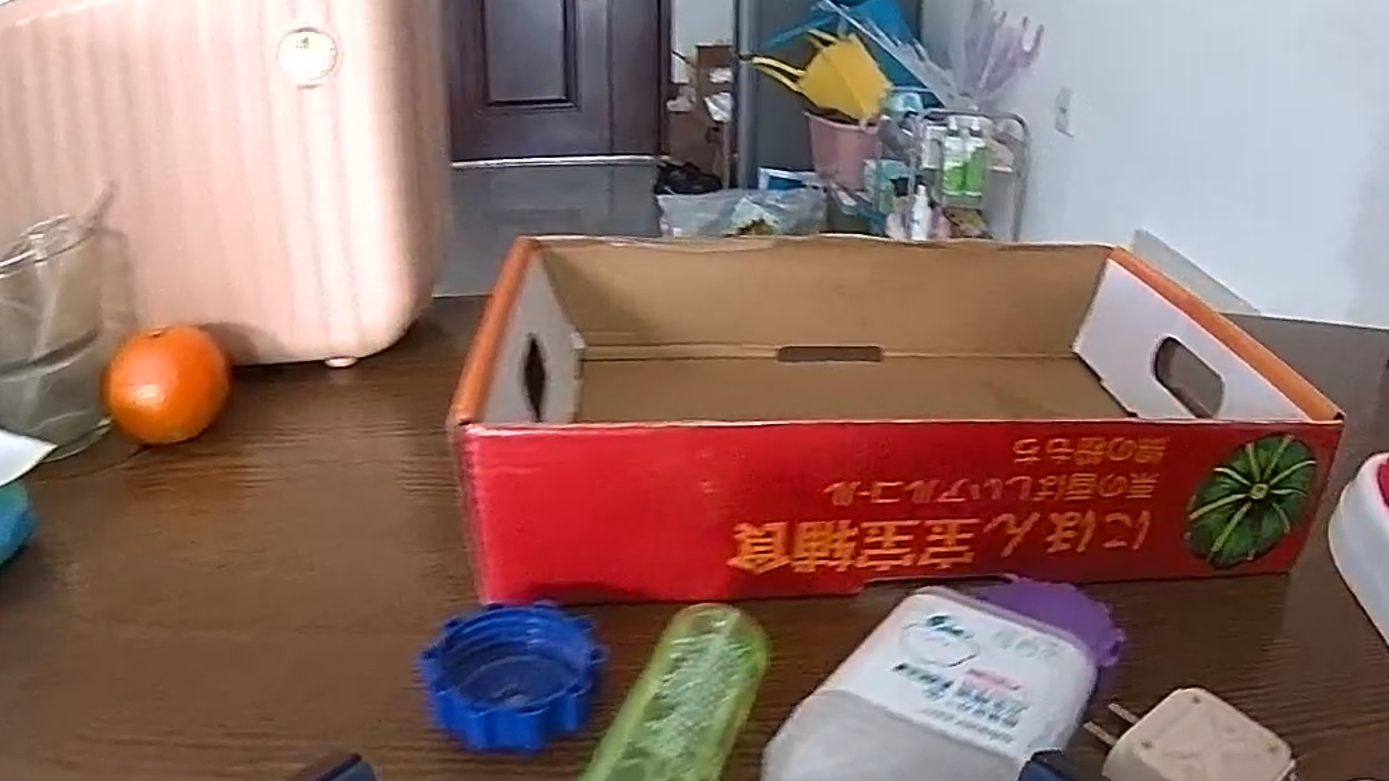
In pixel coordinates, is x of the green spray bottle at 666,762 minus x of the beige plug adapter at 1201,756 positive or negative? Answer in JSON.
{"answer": "negative"}
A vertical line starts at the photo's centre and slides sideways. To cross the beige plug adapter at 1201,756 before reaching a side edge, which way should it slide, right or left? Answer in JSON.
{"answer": "right"}
